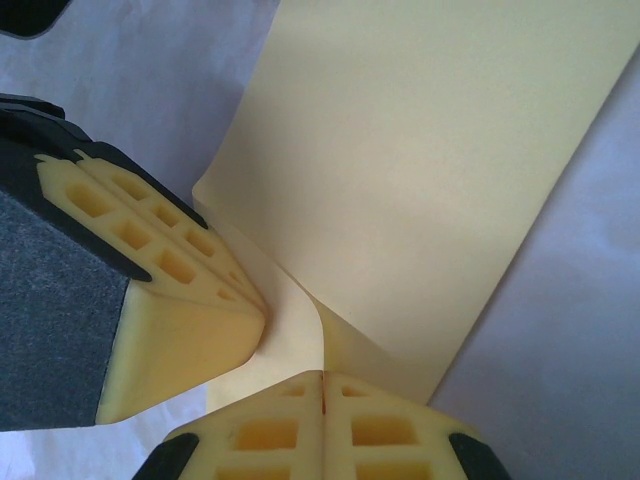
What depth does the camera see point (189, 215) at (inches)?
4.6 in
How far off is the paper at (420, 150) from whoever took this picture (inches)?
3.6 in
the camera and point (431, 124) more than 5.4 in apart? Answer yes or no.
no
If you measured straight from the paper at (420, 150) to point (189, 215) with a ruler, what would you get (inches)?
2.7 in
Depth estimate for point (244, 284), please. Measure in inches.
4.2 in
